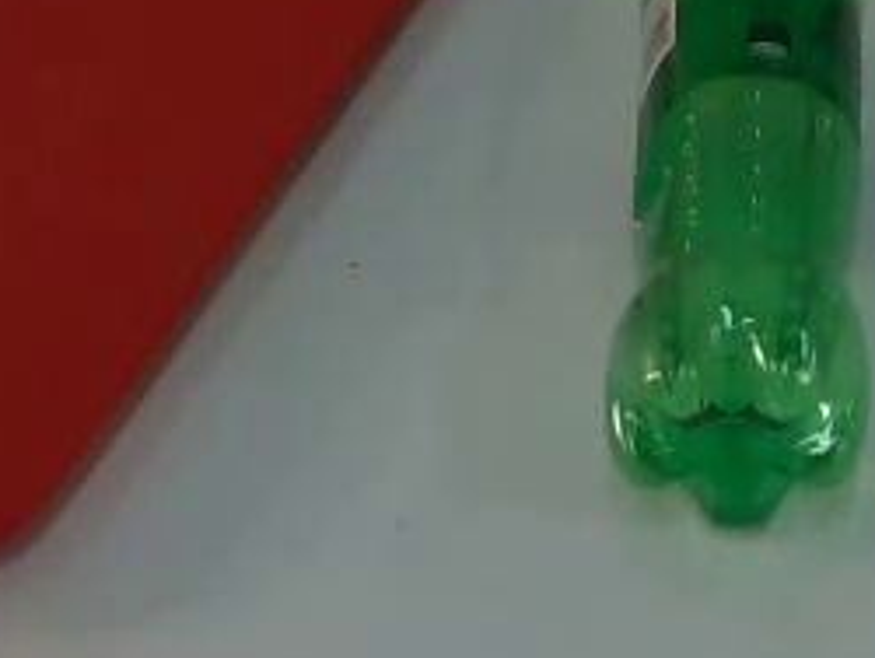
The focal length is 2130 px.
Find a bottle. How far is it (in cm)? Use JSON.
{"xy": [736, 358], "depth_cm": 47.4}
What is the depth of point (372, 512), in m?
0.51
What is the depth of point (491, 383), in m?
0.54
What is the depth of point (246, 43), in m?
0.63
